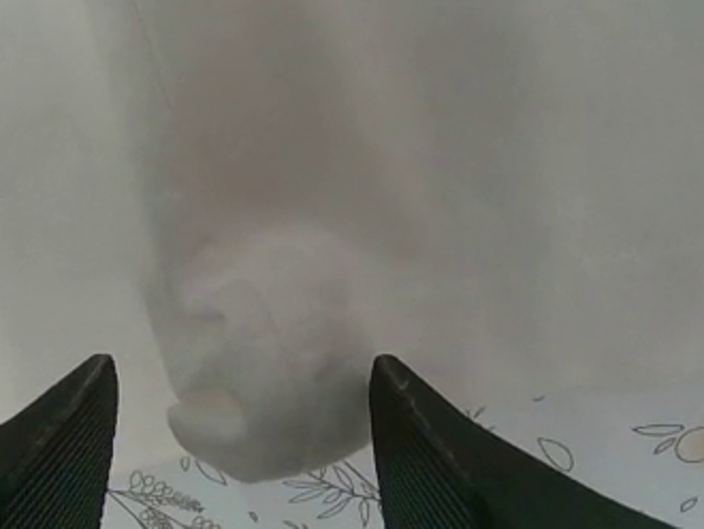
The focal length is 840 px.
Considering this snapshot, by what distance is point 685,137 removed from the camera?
154mm

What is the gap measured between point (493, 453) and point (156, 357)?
9.3 centimetres

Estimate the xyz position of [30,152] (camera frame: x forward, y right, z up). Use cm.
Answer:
(14.9, -5.9, 2.1)

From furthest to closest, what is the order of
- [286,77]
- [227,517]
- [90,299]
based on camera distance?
[227,517] → [90,299] → [286,77]

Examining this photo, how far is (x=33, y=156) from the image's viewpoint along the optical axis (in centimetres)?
14.9

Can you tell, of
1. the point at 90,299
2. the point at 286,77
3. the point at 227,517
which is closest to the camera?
the point at 286,77

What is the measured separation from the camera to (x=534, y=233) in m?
0.161

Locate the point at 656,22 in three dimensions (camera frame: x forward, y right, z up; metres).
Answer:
(0.144, 0.050, 0.040)

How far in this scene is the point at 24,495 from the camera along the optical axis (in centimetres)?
8.4

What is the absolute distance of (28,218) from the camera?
15.5 cm

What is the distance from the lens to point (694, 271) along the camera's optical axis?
0.546ft

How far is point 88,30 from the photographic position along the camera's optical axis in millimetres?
139

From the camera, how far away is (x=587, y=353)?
6.93 inches

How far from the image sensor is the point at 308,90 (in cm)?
14.6

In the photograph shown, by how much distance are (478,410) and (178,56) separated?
3.78 inches

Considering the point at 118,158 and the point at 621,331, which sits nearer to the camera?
the point at 118,158

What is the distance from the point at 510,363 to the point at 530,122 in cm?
5.1

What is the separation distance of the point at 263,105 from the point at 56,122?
0.038m

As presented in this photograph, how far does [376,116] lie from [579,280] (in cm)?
5.2

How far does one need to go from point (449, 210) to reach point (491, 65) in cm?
2.7

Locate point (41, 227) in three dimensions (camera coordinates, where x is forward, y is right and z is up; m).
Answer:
(0.156, -0.060, 0.007)

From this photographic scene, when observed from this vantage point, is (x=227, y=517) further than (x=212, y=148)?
Yes

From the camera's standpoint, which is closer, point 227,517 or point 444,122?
point 444,122
